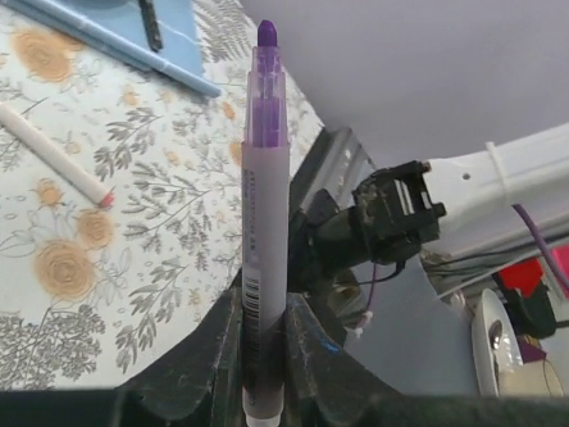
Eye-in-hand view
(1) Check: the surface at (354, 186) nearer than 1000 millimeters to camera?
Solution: yes
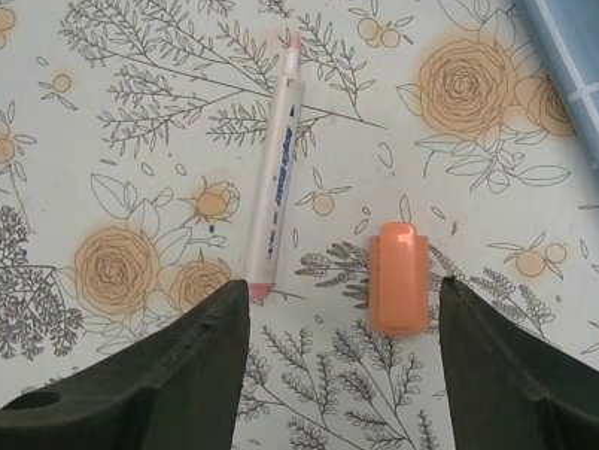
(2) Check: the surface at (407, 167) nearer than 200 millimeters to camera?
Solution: no
